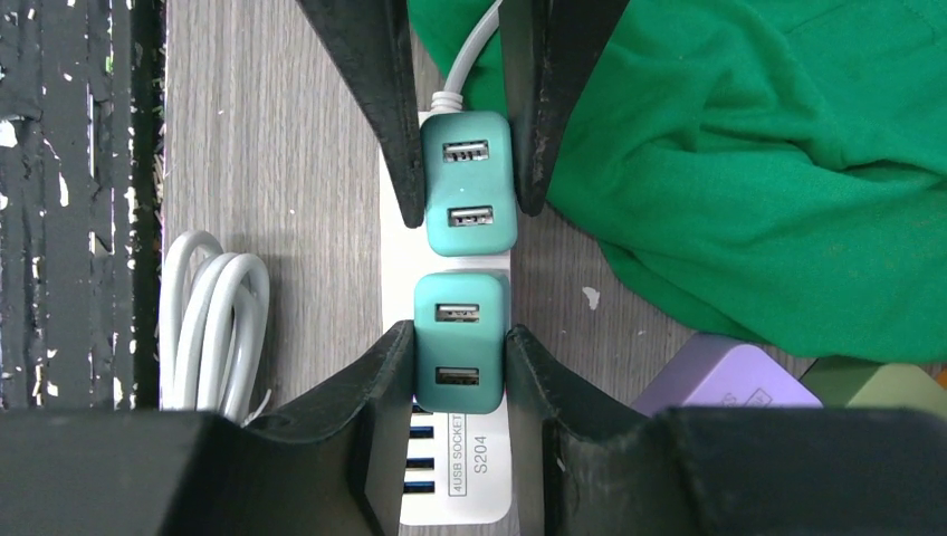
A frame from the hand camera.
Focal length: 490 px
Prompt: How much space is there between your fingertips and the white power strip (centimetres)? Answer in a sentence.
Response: The white power strip lies roughly 7.7 cm from the fingertips.

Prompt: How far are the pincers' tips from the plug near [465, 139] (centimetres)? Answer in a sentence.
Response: The distance separating the plug near [465, 139] from the fingertips is 5.8 cm.

